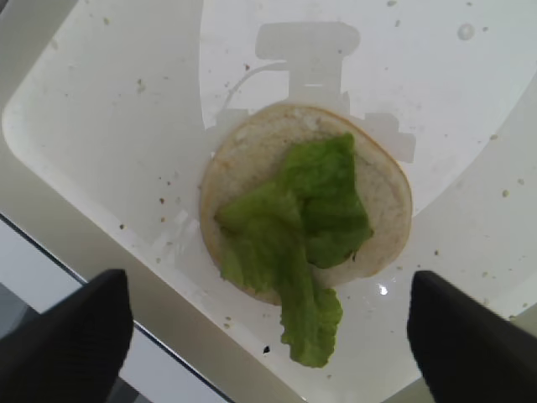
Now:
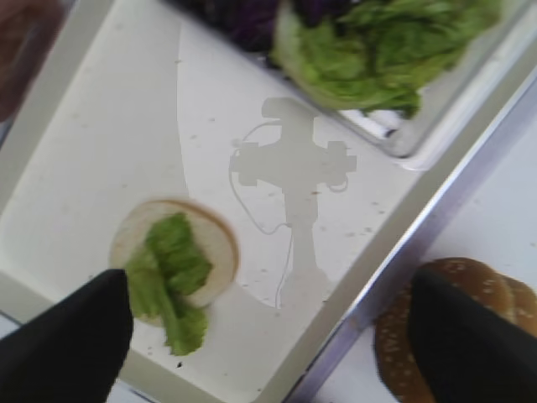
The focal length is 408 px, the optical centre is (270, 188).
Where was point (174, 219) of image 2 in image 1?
[333, 145]
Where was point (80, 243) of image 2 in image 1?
[156, 148]
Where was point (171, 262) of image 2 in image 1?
[312, 213]
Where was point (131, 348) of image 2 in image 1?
[200, 316]
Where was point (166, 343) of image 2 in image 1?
[284, 338]
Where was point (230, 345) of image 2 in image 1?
[347, 342]
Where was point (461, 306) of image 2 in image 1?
on the gripper
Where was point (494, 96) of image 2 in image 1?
out of view
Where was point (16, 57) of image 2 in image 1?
out of view
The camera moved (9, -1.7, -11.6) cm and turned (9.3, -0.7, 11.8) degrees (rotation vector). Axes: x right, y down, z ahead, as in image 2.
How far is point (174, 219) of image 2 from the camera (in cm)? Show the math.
Match in image 1: (333, 145)
Lens distortion: small
With the camera's turn undone = (333, 145) rotated by (-9.3, 0.7, -11.8) degrees = (334, 198)
Shift in x = 334 - 174 = 160 px
Pixels from centre = 334 - 270 = 64 px
Depth = (focal length * move right - pixels from centre * move ahead) / shift = (408 * 9 - 64 * (-11.6)) / 160 = (3672 - (-742.4)) / 160 = 4414.4 / 160 = 27.6 cm
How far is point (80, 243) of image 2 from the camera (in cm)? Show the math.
Match in image 1: (156, 148)
Lens distortion: small
With the camera's turn undone = (156, 148) rotated by (-9.3, 0.7, -11.8) degrees = (162, 238)
Shift in x = 162 - 80 = 82 px
Pixels from centre = 162 - 270 = -108 px
Depth = (focal length * move right - pixels from centre * move ahead) / shift = (408 * 9 - (-108) * (-11.6)) / 82 = (3672 - 1252.8) / 82 = 2419.2 / 82 = 29.5 cm
